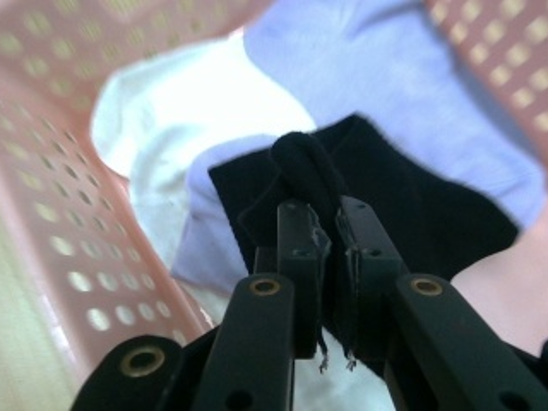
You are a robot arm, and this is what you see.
estimated 3D distance, point (495, 59) to point (105, 230) ... 19.8 cm
point (125, 232) depth estimate ... 19.4 cm
3D distance between point (295, 216) and point (504, 115) ... 14.5 cm
